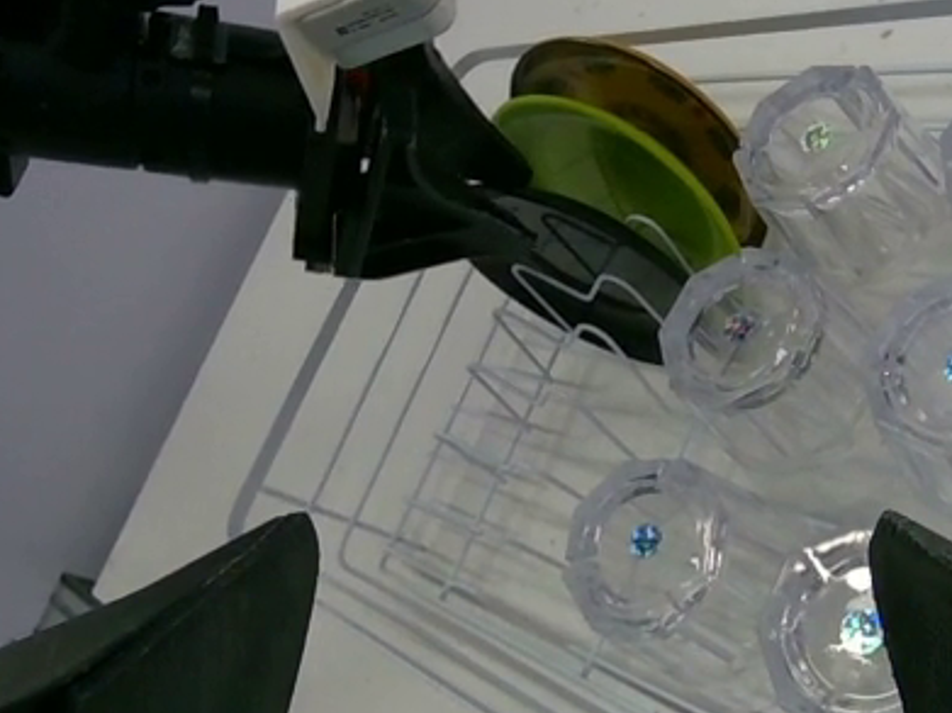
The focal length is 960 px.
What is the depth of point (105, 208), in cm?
80.0
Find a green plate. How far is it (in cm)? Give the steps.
Pixel: (590, 156)
Opposite edges: (499, 112), (735, 235)
Apparent span = √((735 - 499)² + (235 - 112)²) = 266 px
True span ≈ 12.3 cm
Depth = focal length · true span / apparent span = 960 · 12.3 / 266 = 44.4 cm
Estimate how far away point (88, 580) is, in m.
0.818
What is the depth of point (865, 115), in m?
0.349
